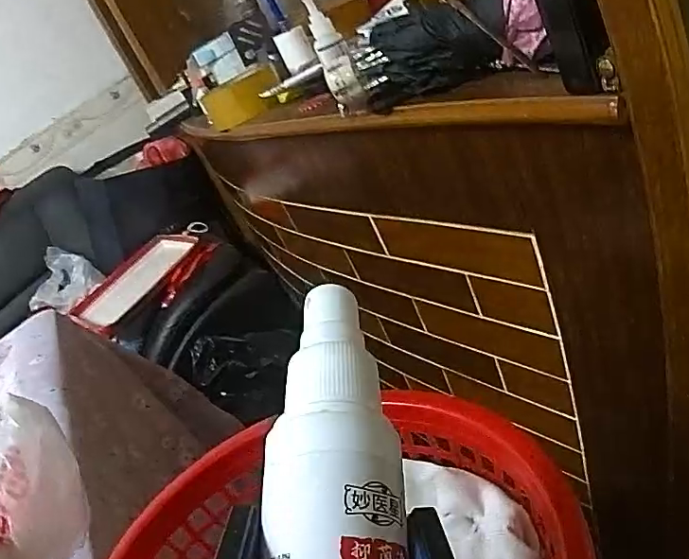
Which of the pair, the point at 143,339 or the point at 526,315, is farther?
the point at 143,339

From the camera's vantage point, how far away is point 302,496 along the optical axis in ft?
0.317

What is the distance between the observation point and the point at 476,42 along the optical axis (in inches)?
15.85

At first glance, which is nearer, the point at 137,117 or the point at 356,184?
the point at 356,184

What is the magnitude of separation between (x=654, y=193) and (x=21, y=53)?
5.997 ft

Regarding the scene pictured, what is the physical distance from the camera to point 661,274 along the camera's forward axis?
0.344 meters

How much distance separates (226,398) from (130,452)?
556mm

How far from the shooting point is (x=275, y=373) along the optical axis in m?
1.055

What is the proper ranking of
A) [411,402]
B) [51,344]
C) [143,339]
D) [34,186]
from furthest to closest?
[34,186], [143,339], [51,344], [411,402]

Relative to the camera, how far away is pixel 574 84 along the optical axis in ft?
1.056

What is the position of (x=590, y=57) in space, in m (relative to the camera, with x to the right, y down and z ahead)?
(0.143, -0.136, 0.305)

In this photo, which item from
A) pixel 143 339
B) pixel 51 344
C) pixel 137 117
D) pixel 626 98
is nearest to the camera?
pixel 626 98

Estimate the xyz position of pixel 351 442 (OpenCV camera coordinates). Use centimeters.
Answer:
(0.1, 3.0, 10.4)

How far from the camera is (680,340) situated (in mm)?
358

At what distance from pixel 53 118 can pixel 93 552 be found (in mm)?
1672

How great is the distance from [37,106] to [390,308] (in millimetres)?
1475

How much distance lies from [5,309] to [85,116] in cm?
65.8

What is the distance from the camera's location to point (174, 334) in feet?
3.680

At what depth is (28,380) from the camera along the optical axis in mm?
568

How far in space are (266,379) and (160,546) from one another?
32.02 inches

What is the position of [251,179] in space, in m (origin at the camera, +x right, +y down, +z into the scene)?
(-0.130, -0.144, 0.810)

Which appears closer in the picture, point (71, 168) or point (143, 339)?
point (143, 339)

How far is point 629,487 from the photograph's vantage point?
507mm
